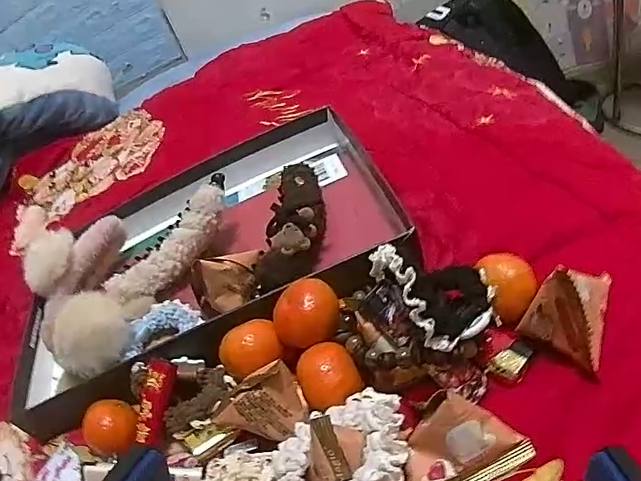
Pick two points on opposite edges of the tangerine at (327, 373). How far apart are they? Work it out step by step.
Physical size ≈ 3.0 cm
Endpoints: (299, 387), (353, 362)
Size in pixels = √((353 - 299)² + (387 - 362)²) = 60 px
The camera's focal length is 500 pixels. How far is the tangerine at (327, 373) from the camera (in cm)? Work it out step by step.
Depth = focal length × physical size / size in pixels = 500 × 3.0 / 60 = 25.0 cm
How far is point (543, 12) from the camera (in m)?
1.193
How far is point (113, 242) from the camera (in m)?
0.394
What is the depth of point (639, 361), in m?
0.218
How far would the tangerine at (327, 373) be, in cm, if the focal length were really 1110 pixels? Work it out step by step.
Depth = focal length × physical size / size in pixels = 1110 × 3.0 / 60 = 55.5 cm
